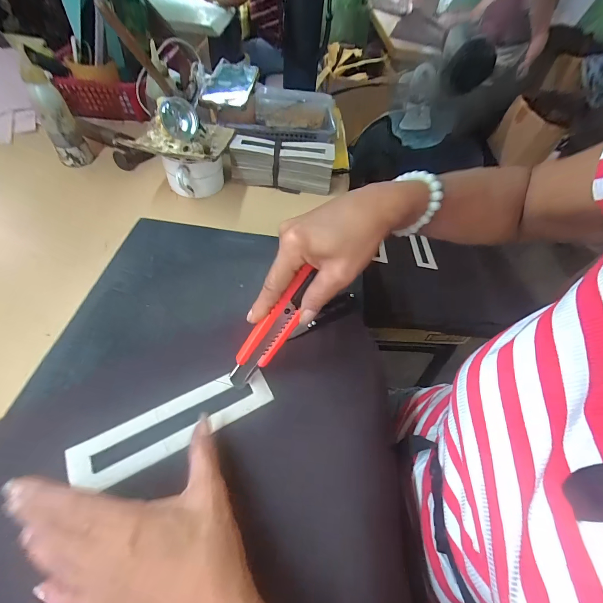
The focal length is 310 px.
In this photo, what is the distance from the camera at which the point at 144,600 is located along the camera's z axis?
158 millimetres

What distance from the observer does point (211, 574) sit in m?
0.162

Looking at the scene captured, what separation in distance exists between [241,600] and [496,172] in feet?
1.192

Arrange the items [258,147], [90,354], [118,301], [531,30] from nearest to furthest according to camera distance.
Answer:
[90,354] → [118,301] → [258,147] → [531,30]

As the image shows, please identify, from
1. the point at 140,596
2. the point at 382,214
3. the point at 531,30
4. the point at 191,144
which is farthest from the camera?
the point at 531,30

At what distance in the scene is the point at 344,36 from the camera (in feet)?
6.778

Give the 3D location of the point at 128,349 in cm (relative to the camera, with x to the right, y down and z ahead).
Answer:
(-16.4, 4.6, 28.9)

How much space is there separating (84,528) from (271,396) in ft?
0.477

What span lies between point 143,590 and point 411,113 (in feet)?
3.109

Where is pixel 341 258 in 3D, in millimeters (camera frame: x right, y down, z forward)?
(30, -32, 227)

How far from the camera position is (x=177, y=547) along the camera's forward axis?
16.8 centimetres

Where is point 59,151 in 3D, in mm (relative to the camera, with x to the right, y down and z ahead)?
(-362, -225, 458)

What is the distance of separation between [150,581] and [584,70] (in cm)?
249.4

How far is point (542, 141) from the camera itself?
4.401 ft

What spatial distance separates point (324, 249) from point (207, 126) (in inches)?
14.26

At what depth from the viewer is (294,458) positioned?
0.266 metres

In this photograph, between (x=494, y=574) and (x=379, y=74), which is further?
(x=379, y=74)

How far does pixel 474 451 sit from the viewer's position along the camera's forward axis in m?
0.194

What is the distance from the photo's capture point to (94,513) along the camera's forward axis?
0.581 feet

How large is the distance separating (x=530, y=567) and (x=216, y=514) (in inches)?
6.52

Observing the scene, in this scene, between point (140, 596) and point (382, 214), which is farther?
point (382, 214)

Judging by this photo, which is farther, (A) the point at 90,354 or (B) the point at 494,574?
(A) the point at 90,354

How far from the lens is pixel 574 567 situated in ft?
0.441
